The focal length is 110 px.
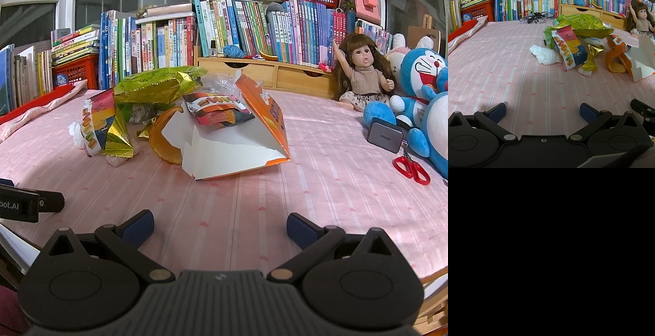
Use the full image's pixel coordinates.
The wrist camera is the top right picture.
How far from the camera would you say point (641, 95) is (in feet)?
0.60

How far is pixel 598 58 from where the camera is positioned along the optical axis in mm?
264

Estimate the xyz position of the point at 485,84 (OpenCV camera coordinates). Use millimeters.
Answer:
(-120, 2, 184)

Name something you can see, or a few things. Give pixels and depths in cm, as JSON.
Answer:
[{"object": "pink striped bedsheet", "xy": [486, 66], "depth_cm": 21.9}, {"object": "colourful macaron-print snack wrapper", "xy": [568, 49], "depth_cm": 20.2}, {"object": "large green-gold foil bag", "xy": [584, 24], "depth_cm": 23.7}, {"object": "gold foil wrapper", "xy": [590, 57], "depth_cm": 20.7}, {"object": "crumpled white tissue wad", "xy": [545, 55], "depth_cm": 22.1}]

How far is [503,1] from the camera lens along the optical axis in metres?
0.46

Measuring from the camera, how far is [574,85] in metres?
0.20

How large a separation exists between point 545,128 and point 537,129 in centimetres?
1.0

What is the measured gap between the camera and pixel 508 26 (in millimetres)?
428

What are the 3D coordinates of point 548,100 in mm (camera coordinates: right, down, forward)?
(-5, 24, 171)

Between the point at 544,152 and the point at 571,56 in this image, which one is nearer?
the point at 544,152

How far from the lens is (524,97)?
0.561 feet

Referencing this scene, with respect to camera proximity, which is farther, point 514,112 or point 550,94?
point 550,94

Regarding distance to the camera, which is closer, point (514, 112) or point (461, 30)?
point (514, 112)

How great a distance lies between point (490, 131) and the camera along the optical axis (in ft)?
0.21

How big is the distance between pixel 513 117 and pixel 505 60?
0.482 ft

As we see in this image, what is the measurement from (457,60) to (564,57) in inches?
11.20

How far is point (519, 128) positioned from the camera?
0.444 ft

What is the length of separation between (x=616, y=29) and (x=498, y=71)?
635mm
